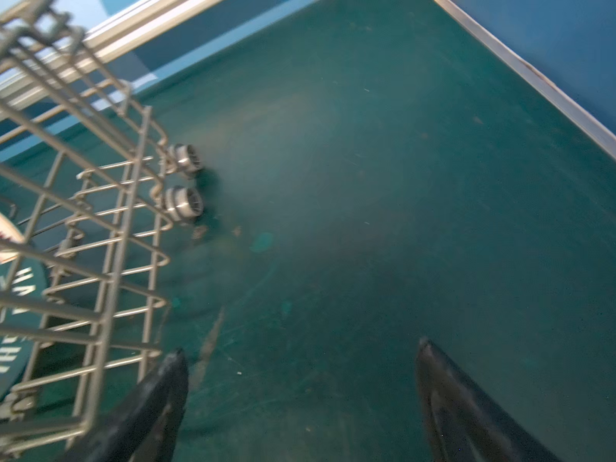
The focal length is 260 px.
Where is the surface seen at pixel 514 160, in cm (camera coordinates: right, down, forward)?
(14.3, -4.6, 18.6)

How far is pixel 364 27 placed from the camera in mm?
292

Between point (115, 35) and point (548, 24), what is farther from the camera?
point (115, 35)

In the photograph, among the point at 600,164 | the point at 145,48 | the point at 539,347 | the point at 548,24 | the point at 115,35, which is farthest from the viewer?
the point at 145,48

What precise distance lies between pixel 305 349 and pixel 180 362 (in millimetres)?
95

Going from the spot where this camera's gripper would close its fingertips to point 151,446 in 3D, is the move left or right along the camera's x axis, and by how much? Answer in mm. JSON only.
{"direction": "left", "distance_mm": 41}

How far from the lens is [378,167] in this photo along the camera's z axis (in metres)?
0.212

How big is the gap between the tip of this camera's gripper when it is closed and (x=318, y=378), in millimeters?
79

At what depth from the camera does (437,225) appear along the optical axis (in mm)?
182

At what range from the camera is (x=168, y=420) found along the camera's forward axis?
0.084 m

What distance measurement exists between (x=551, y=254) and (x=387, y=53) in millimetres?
222

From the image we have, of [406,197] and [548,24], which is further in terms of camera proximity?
[548,24]

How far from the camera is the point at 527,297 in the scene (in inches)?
6.07

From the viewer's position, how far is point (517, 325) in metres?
0.150

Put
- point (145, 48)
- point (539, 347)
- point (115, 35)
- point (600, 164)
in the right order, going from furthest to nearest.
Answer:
1. point (145, 48)
2. point (115, 35)
3. point (600, 164)
4. point (539, 347)

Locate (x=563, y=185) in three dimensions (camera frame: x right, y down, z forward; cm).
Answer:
(16.1, -2.7, 17.1)

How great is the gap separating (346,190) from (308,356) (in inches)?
4.62

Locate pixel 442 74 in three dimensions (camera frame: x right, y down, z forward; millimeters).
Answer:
(121, -134, 233)

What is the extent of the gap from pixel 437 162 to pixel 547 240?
79mm

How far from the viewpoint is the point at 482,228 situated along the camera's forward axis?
6.85 inches

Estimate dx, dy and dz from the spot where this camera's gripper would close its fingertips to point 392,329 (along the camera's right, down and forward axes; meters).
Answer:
(0.057, 0.012, 0.067)

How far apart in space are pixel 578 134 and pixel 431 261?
0.428ft

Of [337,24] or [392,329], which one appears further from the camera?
[337,24]

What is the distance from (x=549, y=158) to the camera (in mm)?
180

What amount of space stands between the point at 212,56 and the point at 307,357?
15.79 inches

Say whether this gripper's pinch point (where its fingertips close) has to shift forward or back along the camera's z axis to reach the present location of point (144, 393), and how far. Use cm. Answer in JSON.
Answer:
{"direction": "back", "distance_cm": 2.5}

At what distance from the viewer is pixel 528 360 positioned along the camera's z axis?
0.472 ft
